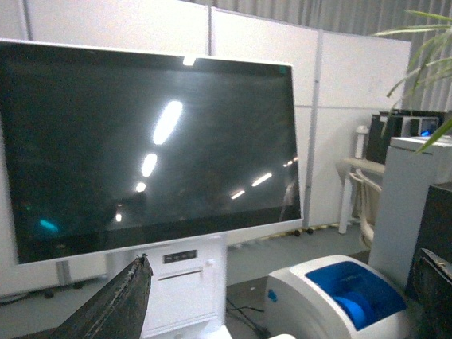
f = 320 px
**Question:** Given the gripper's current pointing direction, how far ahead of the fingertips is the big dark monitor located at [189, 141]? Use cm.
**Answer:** 29.2 cm

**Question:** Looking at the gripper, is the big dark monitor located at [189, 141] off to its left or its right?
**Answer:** left

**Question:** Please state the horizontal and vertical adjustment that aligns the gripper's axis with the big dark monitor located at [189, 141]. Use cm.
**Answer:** left: 8.2 cm and down: 6.8 cm

